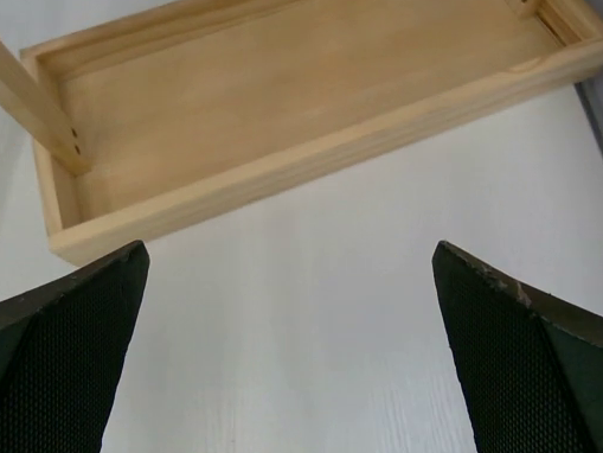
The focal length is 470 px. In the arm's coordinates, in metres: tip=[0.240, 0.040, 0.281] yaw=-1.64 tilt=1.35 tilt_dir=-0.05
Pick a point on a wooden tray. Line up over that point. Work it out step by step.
Wooden tray: at (211, 101)
Where the gripper would land: (308, 355)
Gap right in the image ≈ -0.102 m
Gap up in the image ≈ 0.259 m
Image right, in the arm's axes = (cos(yaw), sin(yaw)) = (cos(-1.64), sin(-1.64)) = (-0.069, -0.998)
Image up, in the arm's axes = (-sin(yaw), cos(yaw)) = (0.998, -0.069)
Move = gap right × image right + gap up × image up = -0.102 × (-0.069, -0.998) + 0.259 × (0.998, -0.069) = (0.266, 0.084) m
Goal = tip + move = (0.240, 0.040) + (0.266, 0.084) = (0.506, 0.124) m
Distance to move = √(0.266² + 0.084²) = 0.279 m
Lined up before moving (within 0.02 m)? 0.279 ≥ 0.02, so no
